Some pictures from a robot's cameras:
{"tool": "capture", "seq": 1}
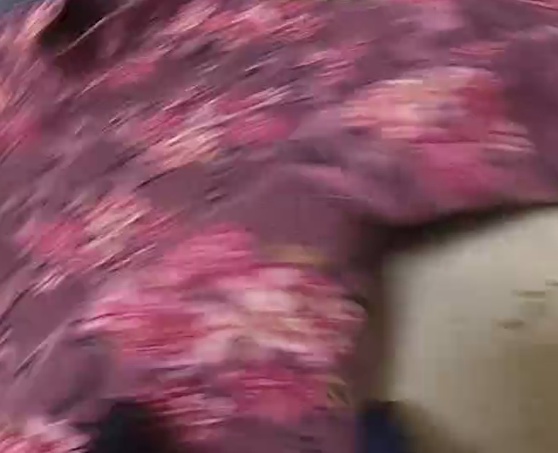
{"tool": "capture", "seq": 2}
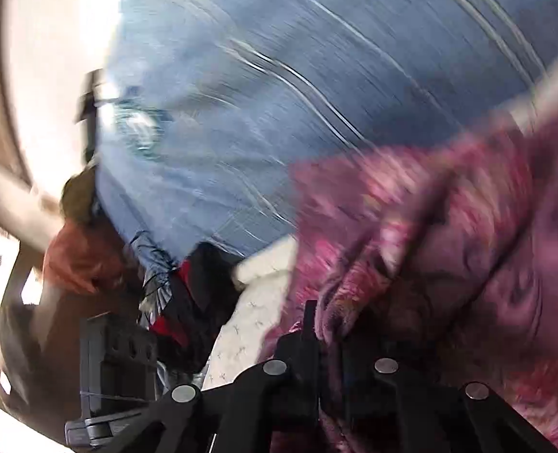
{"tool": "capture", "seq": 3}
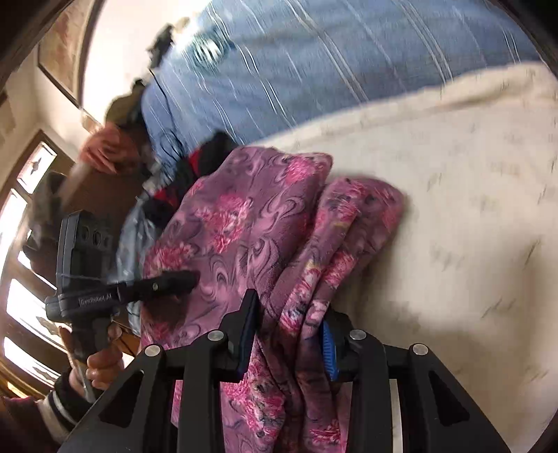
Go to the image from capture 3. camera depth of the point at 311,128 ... 34.7 cm
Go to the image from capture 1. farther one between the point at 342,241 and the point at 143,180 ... the point at 143,180
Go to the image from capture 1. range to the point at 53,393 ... 12.3 cm
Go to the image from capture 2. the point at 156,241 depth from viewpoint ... 59.1 cm
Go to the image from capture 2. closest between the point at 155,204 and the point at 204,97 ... the point at 204,97
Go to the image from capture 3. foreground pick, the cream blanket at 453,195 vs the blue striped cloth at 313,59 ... the cream blanket
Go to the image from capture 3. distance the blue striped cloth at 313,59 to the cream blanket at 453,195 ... 30.3 cm
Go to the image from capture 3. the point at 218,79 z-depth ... 36.8 cm
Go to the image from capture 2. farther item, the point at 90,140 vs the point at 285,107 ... the point at 90,140
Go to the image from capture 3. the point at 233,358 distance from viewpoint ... 7.0 cm
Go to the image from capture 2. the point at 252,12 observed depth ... 18.4 cm
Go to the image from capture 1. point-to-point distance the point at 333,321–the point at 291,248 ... 2.0 cm
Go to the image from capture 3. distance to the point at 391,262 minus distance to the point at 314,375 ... 4.7 cm
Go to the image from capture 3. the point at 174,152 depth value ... 62.1 cm
